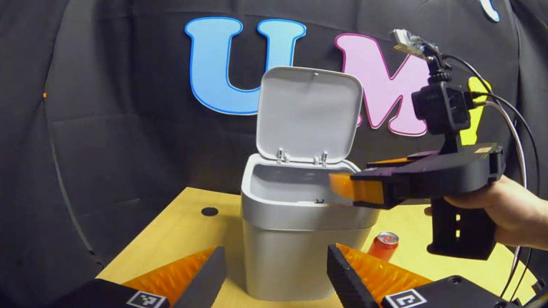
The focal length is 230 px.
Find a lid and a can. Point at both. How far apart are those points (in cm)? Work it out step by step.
Lid: at (308, 97), depth ≈ 42.0 cm
Can: at (384, 245), depth ≈ 43.8 cm
Gap across the image ≈ 40.7 cm
Depth gap = 43.8 - 42.0 = 1.8 cm
Total distance = √(gap across the image² + depth gap²) = √(40.7² + 1.8²) = 40.7 cm
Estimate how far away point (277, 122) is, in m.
0.440
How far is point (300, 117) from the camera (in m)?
0.437
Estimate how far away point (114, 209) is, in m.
0.689
